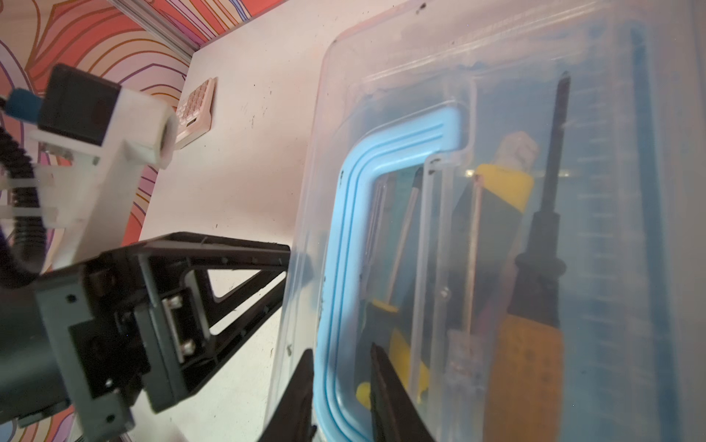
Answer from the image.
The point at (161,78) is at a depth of 60.1 centimetres.
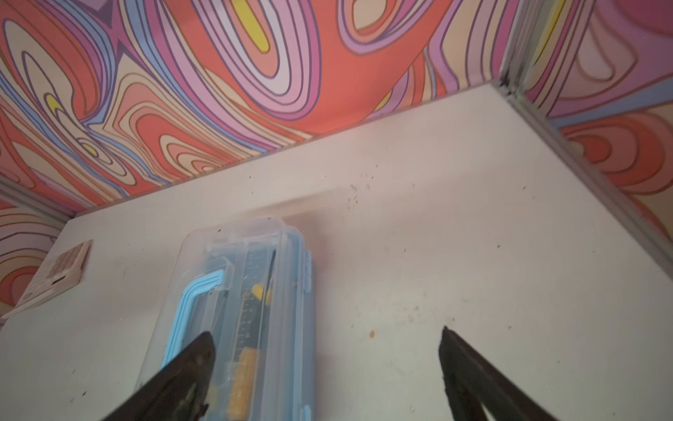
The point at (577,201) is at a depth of 30.8 centimetres.
